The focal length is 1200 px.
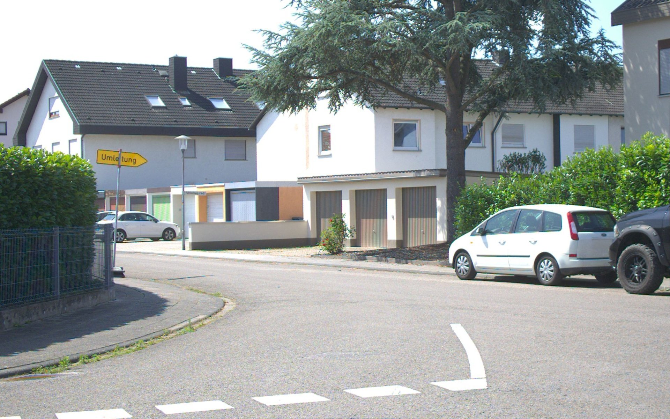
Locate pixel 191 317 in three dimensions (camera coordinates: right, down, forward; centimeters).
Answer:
(-206, 163, 1740)

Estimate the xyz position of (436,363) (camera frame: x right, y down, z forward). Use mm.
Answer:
(989, 1493, 11374)

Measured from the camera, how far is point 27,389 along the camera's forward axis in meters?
10.6

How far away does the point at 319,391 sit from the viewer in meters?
9.69

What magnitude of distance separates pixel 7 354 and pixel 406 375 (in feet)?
17.0

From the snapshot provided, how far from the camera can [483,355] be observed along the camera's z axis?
38.7 ft

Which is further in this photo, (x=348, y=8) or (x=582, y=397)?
(x=348, y=8)

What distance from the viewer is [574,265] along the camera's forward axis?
75.5ft

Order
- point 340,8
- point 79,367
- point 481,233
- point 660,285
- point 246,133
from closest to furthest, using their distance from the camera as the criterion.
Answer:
point 79,367, point 660,285, point 481,233, point 340,8, point 246,133

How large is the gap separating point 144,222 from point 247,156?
63.8 ft

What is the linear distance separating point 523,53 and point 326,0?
17.9ft

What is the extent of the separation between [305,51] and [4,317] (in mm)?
20160

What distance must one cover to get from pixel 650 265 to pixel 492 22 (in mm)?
11274

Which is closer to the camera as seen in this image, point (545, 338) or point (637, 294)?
point (545, 338)

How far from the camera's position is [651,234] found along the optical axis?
20150mm

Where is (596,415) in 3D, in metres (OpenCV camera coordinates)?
(1.83, 1.44, 8.27)

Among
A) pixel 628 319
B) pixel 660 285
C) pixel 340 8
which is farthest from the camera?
pixel 340 8

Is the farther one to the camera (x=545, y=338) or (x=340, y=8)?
(x=340, y=8)

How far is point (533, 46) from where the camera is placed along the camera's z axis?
32268 mm

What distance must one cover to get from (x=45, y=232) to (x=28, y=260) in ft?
1.75

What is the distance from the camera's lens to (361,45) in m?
34.3

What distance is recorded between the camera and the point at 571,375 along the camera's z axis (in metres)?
10.3

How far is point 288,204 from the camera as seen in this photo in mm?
51329
